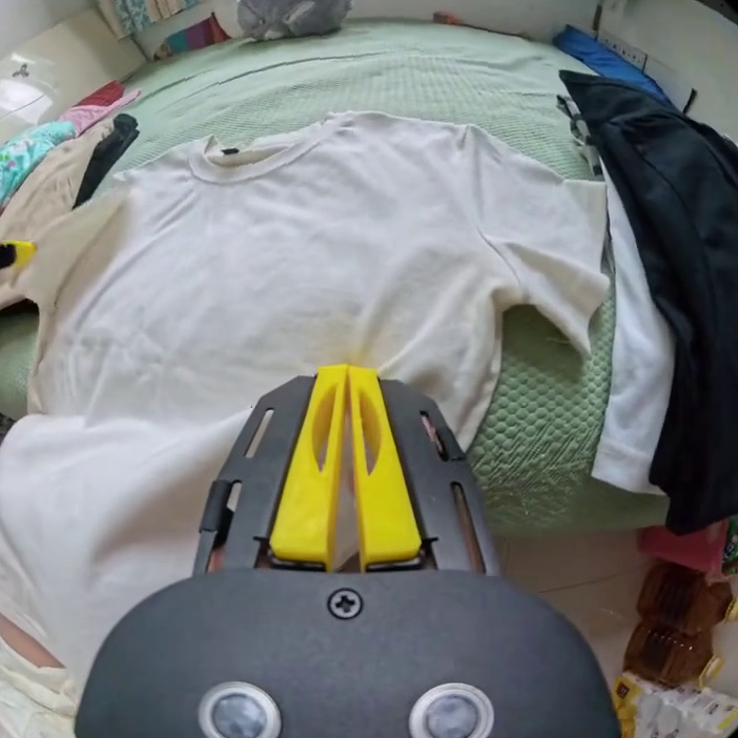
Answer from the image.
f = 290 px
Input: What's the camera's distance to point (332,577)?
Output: 5 centimetres
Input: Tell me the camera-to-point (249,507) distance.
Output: 6 centimetres
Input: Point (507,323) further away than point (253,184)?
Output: no
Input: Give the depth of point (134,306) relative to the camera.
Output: 22 centimetres
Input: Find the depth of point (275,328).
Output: 20 centimetres
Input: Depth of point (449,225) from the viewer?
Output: 21 centimetres
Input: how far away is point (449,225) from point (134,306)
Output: 29 centimetres
